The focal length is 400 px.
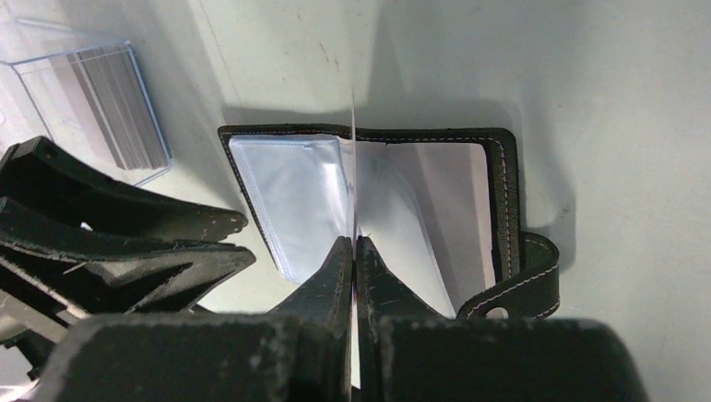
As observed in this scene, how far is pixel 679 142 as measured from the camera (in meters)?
0.103

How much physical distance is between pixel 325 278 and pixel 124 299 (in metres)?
0.161

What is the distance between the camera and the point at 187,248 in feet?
0.703

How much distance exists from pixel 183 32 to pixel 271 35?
6.7cm

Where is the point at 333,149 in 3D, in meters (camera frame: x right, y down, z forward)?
(-0.010, -0.022, 0.170)

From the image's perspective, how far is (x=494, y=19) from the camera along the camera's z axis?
0.114 meters

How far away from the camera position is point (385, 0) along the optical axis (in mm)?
131

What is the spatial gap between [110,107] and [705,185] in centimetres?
30.3

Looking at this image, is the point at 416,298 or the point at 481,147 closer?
the point at 416,298

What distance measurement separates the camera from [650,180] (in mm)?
111

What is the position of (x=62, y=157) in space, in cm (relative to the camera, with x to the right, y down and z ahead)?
(-15.9, -2.4, 21.3)

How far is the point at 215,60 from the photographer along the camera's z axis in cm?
20.1

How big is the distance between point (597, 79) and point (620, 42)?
10mm

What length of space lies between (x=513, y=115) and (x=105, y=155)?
0.993ft

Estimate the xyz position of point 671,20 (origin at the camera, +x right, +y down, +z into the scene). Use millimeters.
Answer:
(74, -42, 92)

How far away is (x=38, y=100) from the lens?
41.0 cm

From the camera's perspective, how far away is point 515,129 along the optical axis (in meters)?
0.127

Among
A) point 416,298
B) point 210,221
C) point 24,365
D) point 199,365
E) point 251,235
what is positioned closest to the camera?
point 199,365

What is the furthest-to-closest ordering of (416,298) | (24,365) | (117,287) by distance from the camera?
(24,365) > (117,287) > (416,298)

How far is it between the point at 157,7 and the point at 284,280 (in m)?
0.180

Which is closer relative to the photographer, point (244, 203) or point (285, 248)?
point (285, 248)

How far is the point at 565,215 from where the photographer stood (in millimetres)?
131

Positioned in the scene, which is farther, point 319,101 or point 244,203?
point 244,203
